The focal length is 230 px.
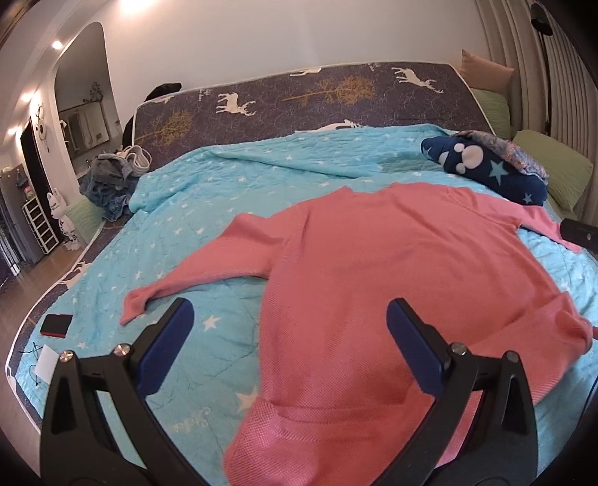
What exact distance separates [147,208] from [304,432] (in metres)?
0.960

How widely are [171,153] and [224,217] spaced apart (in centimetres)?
84.7

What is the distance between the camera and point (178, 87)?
1096mm

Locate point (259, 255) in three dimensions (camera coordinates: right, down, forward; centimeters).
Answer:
(-4.1, 2.7, 31.5)

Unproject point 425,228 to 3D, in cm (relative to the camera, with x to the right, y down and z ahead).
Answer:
(19.3, -1.1, 28.8)

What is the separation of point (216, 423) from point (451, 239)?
0.338 metres

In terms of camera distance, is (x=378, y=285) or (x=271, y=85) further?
(x=271, y=85)

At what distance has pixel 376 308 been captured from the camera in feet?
0.667

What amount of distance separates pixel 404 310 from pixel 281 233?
0.258m

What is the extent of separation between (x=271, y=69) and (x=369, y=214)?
118.8 centimetres

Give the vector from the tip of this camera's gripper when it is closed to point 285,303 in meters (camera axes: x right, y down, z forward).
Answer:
(-0.004, 0.033, 0.093)

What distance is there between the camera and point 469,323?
15.4 centimetres

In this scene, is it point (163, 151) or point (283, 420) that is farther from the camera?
point (163, 151)

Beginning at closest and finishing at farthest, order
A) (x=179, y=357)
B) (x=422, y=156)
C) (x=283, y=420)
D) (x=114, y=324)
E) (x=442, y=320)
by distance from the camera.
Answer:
(x=283, y=420)
(x=442, y=320)
(x=179, y=357)
(x=114, y=324)
(x=422, y=156)

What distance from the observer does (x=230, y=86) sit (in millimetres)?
1073

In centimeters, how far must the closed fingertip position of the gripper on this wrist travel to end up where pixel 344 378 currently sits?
8.9

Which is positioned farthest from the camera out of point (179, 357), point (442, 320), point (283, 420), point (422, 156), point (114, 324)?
point (422, 156)

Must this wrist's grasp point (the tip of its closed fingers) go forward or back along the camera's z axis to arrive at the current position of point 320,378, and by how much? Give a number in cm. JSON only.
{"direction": "forward", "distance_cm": 2.3}

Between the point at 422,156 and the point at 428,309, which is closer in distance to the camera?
the point at 428,309

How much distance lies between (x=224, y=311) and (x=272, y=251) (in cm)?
10.8

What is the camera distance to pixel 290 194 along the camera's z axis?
49.0cm

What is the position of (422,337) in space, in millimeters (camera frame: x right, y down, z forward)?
(52, 39, 72)

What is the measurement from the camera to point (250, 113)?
1011 mm

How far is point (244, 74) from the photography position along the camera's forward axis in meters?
1.091

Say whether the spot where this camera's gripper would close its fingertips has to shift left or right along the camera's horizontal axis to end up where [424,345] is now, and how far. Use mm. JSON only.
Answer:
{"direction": "right", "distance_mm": 51}

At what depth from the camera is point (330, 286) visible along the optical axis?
23.9 cm

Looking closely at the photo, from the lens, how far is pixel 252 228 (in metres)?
0.357
